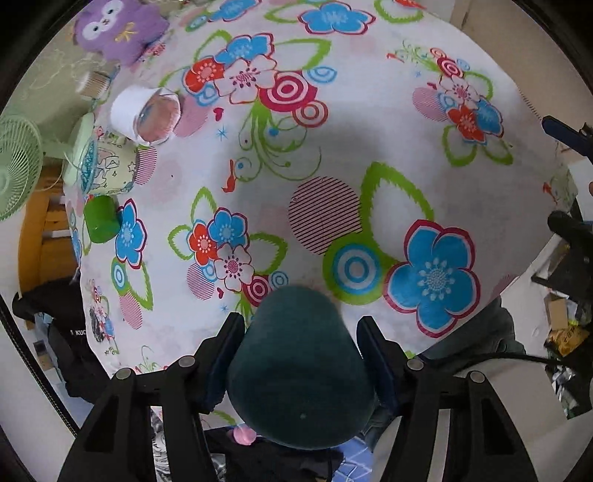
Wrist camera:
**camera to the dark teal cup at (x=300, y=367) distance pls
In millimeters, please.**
About 76 mm

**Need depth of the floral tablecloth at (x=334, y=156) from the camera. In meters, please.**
About 0.167 m

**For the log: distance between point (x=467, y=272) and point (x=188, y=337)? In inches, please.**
About 11.2 in

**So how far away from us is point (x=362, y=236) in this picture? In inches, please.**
About 6.7 in

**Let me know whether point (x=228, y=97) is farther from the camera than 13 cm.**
Yes

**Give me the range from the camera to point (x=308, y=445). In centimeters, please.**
About 7.0 cm

